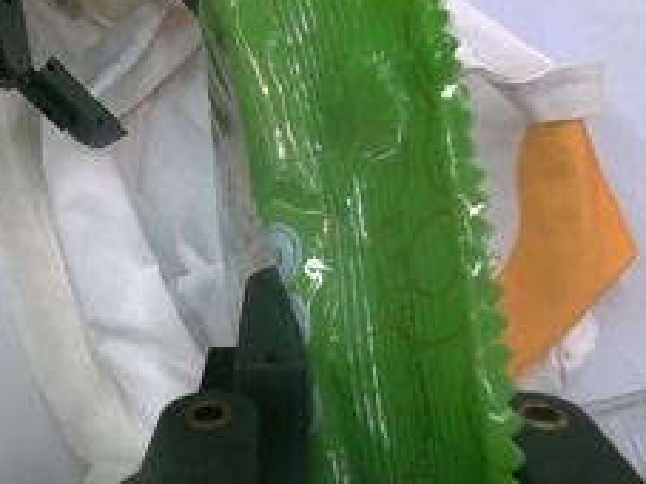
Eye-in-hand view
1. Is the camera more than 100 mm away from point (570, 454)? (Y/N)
N.
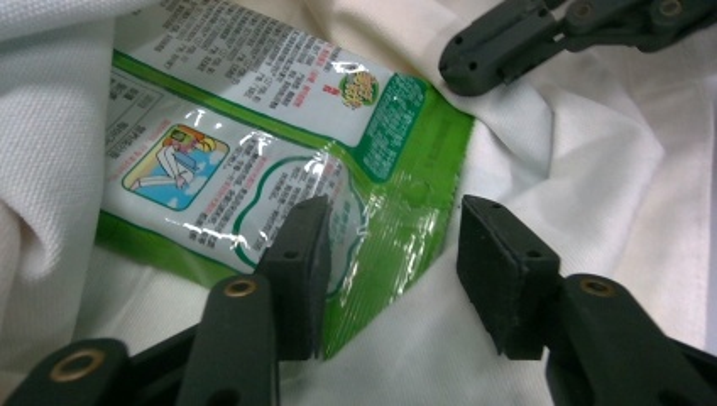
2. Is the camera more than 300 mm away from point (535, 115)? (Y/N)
N.
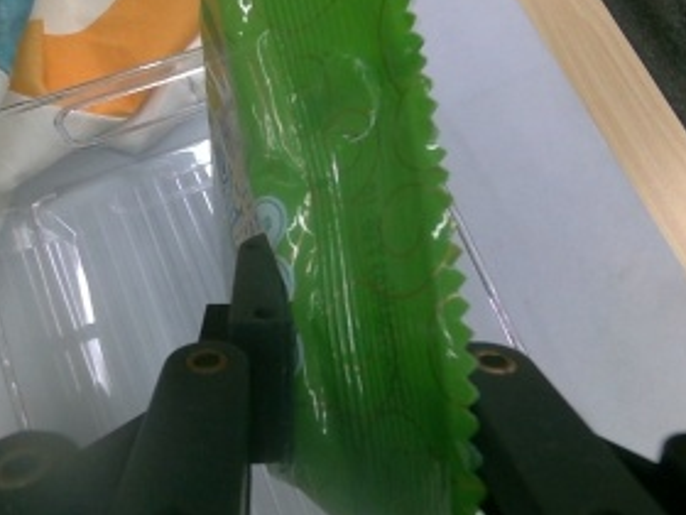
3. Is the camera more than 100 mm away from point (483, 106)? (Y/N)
Y.
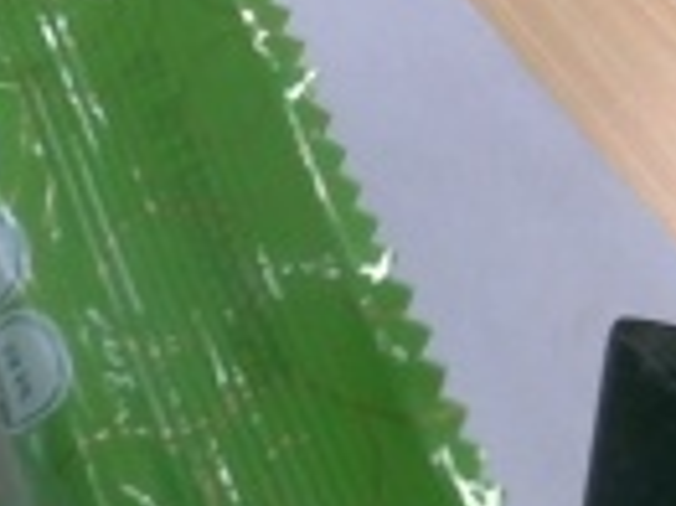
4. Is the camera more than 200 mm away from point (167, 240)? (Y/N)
N.
